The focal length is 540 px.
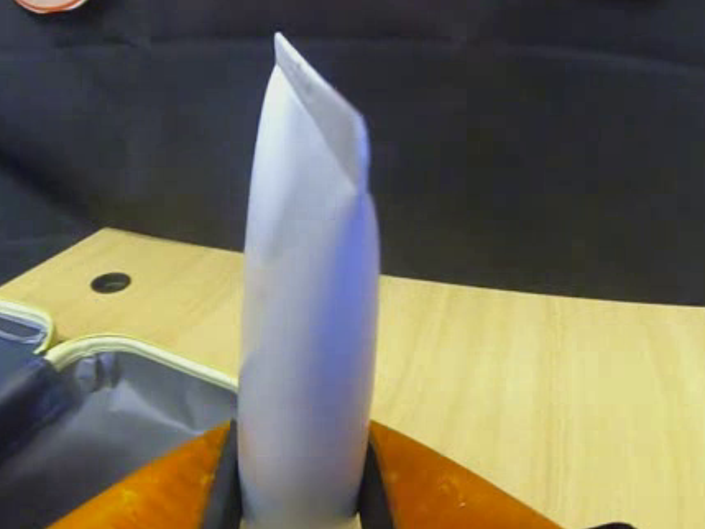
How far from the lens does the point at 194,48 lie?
489mm

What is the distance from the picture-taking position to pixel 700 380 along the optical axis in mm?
436

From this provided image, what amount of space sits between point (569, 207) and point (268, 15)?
0.363 metres

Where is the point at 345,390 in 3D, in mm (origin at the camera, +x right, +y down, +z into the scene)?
(-1, 29, 105)

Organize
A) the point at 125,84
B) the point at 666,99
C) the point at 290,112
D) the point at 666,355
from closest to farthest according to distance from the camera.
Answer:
the point at 290,112 < the point at 666,99 < the point at 666,355 < the point at 125,84

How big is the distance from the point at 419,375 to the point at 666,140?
1.106ft

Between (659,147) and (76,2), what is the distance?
648 millimetres

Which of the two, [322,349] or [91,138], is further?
[91,138]

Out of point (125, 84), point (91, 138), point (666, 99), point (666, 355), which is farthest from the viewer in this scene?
point (91, 138)

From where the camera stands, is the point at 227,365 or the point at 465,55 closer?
the point at 465,55

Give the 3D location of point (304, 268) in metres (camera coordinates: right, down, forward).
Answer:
(-0.008, 0.001, 0.096)

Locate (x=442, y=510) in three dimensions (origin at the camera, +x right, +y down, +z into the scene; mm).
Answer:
(20, 58, 99)

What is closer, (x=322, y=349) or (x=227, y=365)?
(x=322, y=349)

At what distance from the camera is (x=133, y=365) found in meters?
0.428

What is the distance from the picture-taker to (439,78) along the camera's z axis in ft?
1.463

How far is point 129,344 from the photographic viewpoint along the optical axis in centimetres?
42.5

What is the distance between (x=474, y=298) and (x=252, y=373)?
51.7 centimetres

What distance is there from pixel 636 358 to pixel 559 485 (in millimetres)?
192

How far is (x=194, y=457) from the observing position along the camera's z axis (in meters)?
0.122

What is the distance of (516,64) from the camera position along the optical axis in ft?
1.363

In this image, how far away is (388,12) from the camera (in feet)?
1.364

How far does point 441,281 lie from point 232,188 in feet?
0.902

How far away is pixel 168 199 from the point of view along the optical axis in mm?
652
